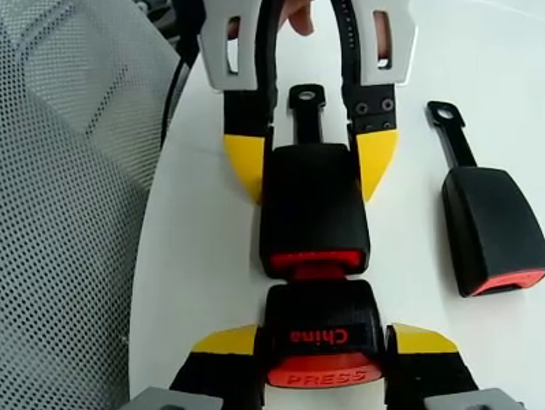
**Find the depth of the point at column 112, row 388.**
13.2 cm.

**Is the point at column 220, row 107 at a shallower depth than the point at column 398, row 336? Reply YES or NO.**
NO.

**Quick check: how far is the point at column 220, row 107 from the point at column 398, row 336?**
21.3 cm.

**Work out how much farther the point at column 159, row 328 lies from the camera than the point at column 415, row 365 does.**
6.9 cm.

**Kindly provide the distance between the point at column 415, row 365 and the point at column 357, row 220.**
7.4 cm.

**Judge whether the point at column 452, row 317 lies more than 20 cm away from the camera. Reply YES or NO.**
NO.

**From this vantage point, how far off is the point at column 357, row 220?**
13.2 cm.

